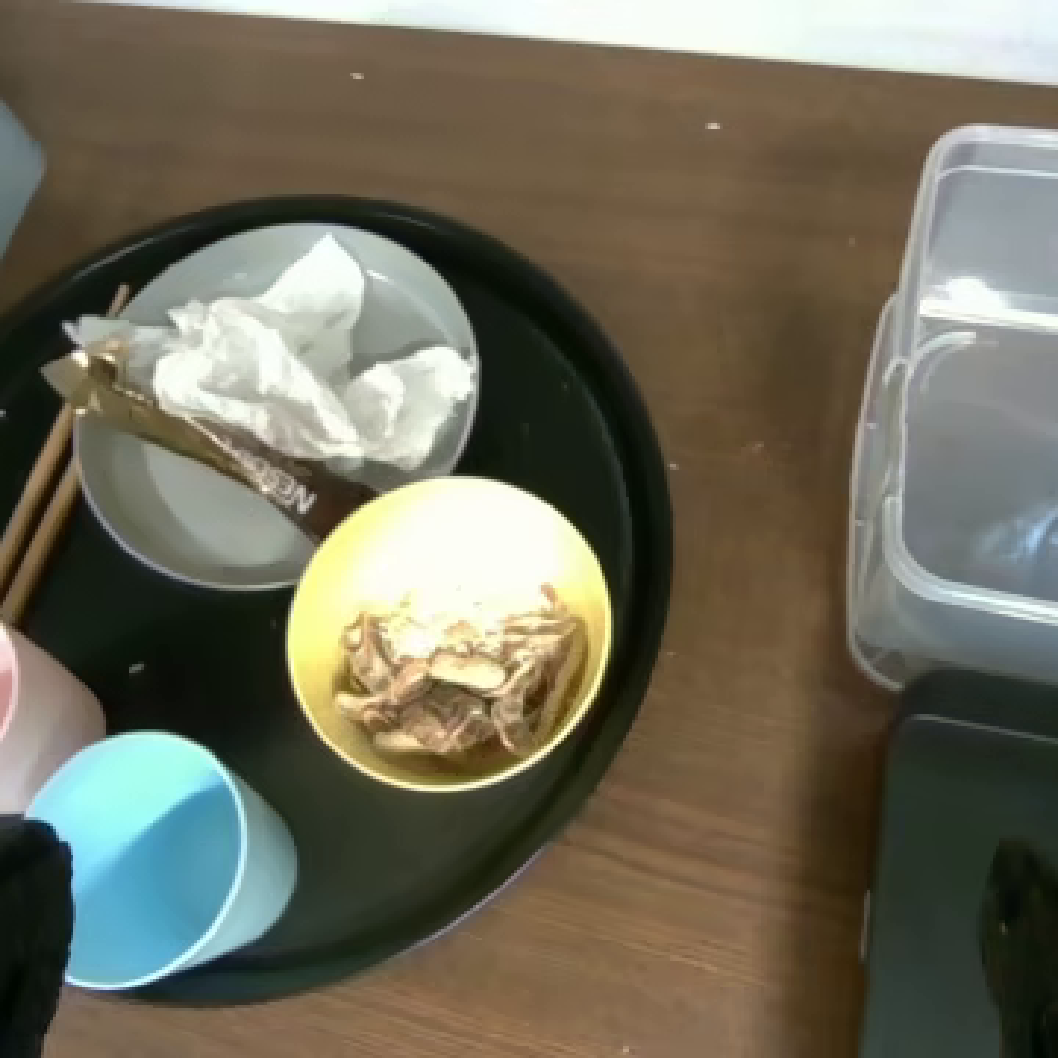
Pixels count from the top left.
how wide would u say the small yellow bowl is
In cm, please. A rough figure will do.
about 12cm
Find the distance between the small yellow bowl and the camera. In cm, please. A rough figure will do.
about 38cm
